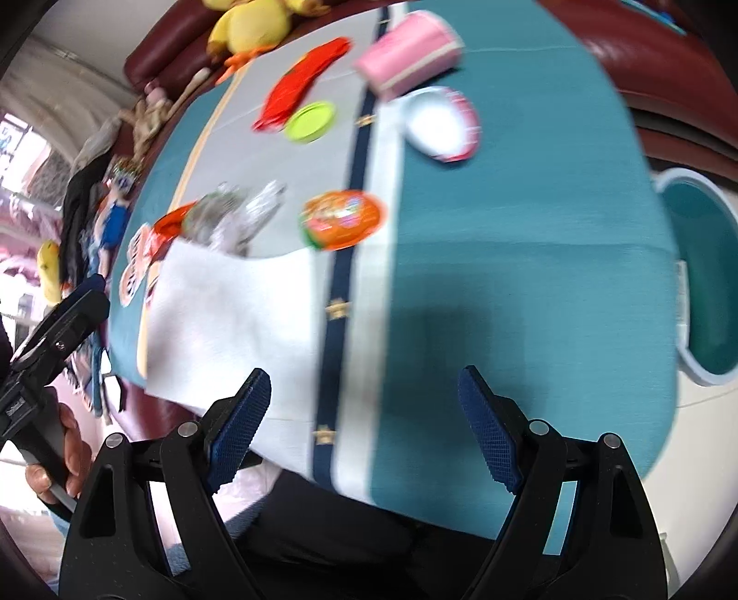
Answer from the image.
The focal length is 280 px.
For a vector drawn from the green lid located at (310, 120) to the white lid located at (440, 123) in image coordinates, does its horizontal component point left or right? right
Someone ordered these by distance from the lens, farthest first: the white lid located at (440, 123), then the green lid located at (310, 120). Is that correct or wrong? wrong
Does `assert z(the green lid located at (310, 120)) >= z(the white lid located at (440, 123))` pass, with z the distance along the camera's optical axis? yes
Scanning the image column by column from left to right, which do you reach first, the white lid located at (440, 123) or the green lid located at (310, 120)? the green lid
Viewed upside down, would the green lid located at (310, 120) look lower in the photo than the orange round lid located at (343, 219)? yes
